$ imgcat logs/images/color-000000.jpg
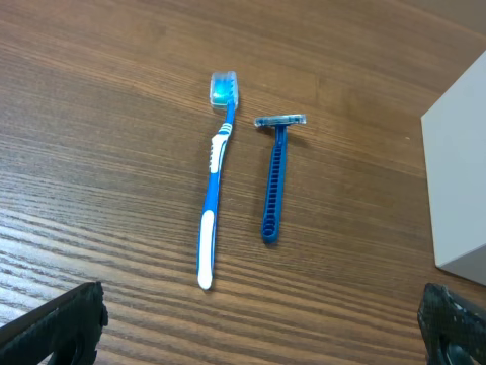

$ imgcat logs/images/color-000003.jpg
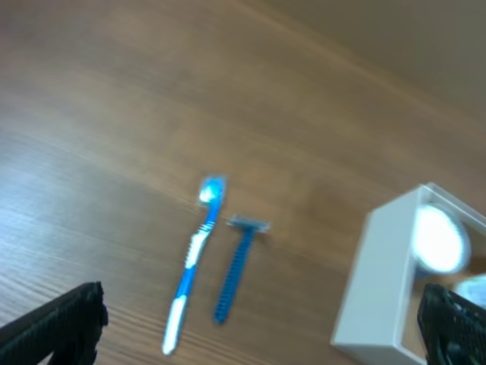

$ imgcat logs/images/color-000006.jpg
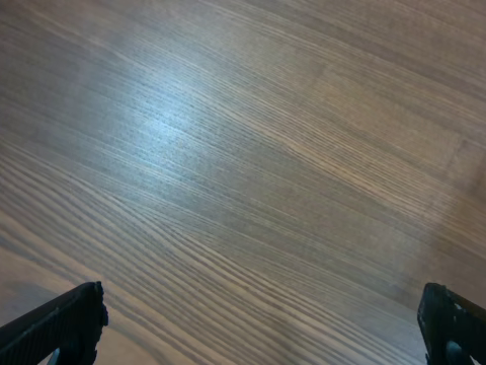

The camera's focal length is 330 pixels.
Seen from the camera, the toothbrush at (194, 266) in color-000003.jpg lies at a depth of 346 millimetres.
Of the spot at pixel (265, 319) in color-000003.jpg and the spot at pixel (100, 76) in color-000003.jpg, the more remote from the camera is the spot at pixel (100, 76) in color-000003.jpg.
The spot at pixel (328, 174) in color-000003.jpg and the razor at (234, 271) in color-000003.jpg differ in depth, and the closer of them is the razor at (234, 271) in color-000003.jpg.
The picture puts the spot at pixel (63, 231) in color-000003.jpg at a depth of 333 millimetres.
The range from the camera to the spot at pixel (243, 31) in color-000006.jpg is 353 millimetres.
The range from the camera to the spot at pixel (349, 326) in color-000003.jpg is 348 millimetres.
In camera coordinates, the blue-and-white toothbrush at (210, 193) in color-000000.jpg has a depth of 227 millimetres.
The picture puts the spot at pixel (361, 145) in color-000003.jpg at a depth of 494 millimetres.
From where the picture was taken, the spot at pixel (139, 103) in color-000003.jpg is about 415 millimetres away.
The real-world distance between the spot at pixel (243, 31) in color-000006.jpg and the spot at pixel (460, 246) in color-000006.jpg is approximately 320 millimetres.
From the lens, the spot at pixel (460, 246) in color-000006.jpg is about 320 millimetres away.
